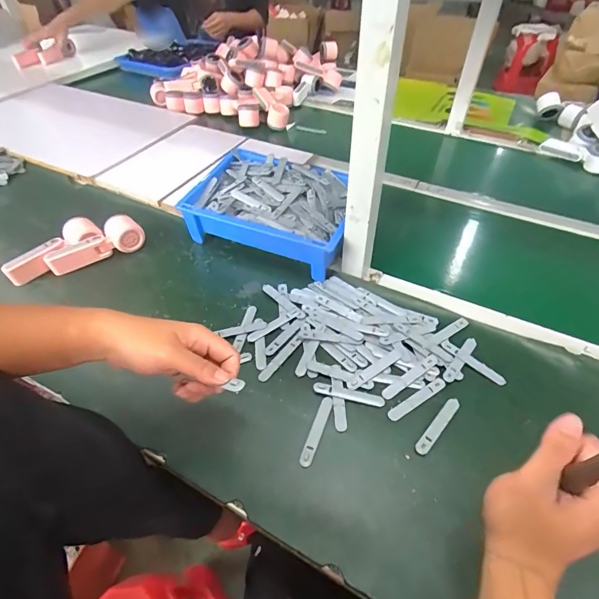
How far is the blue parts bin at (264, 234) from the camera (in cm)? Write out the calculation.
Edge pixels: (180, 200), (340, 250)
True span ≈ 32.3 cm
Span in pixels = √((340 − 180)² + (250 − 200)²) = 168 px
Focal length ≈ 380 px
Distance = focal length × true span / span in pixels = 380 × 32.3 / 168 = 73.1 cm
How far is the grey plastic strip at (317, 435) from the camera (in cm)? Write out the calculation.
Edge pixels: (328, 397), (303, 467)
True span ≈ 9.5 cm
Span in pixels = √((328 − 303)² + (467 − 397)²) = 74 px
Distance = focal length × true span / span in pixels = 380 × 9.5 / 74 = 48.8 cm
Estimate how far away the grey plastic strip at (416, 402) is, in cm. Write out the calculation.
Edge pixels: (389, 418), (444, 381)
True span ≈ 8.9 cm
Span in pixels = √((444 − 389)² + (418 − 381)²) = 66 px
Distance = focal length × true span / span in pixels = 380 × 8.9 / 66 = 51.2 cm
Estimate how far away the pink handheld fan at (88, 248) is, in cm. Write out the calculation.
Edge pixels: (43, 260), (142, 228)
True span ≈ 19.4 cm
Span in pixels = √((142 − 43)² + (260 − 228)²) = 104 px
Distance = focal length × true span / span in pixels = 380 × 19.4 / 104 = 70.9 cm
